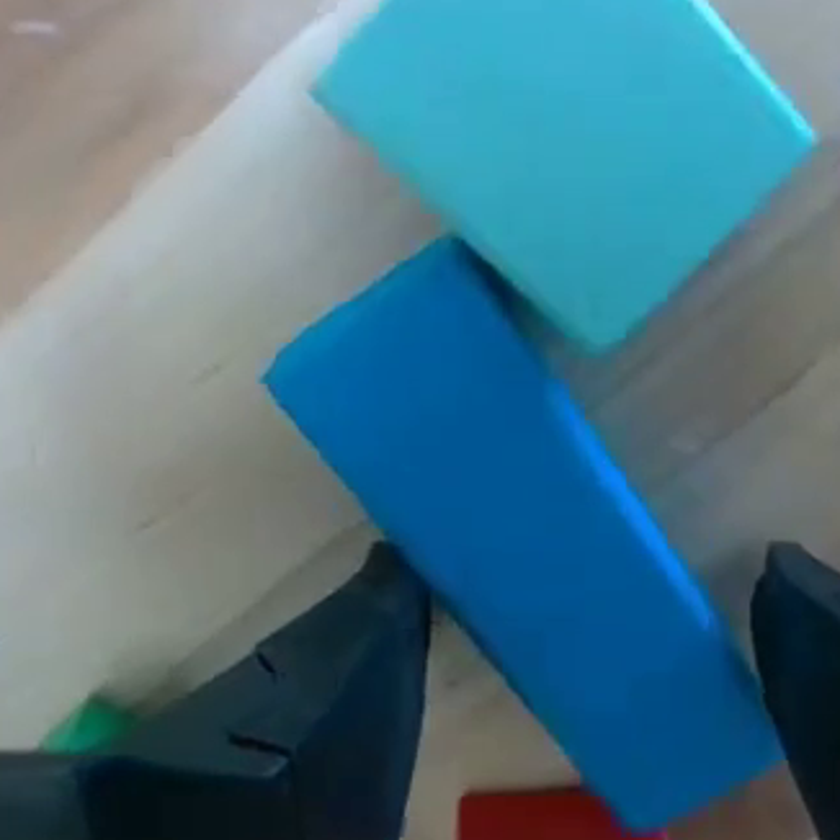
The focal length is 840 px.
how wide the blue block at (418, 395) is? Approximately 24 millimetres
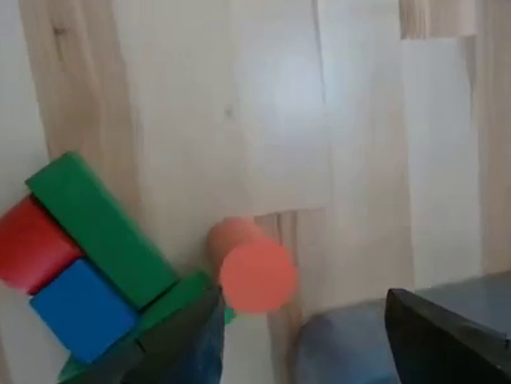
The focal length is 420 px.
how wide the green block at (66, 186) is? Approximately 23 millimetres
